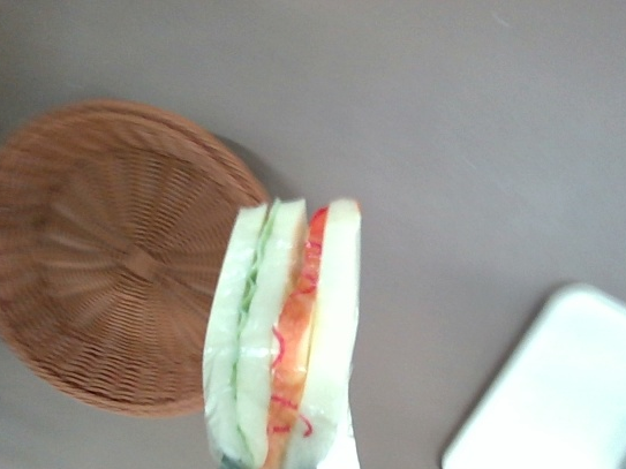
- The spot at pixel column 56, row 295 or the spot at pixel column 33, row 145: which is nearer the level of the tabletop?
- The spot at pixel column 56, row 295
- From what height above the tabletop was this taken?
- 43.3 centimeters
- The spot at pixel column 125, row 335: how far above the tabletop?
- 1.5 centimeters
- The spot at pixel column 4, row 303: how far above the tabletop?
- 4.9 centimeters
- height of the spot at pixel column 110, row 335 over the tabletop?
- 1.6 centimeters
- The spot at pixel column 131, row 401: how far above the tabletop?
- 4.4 centimeters
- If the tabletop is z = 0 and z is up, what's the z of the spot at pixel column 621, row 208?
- 0.0 centimeters
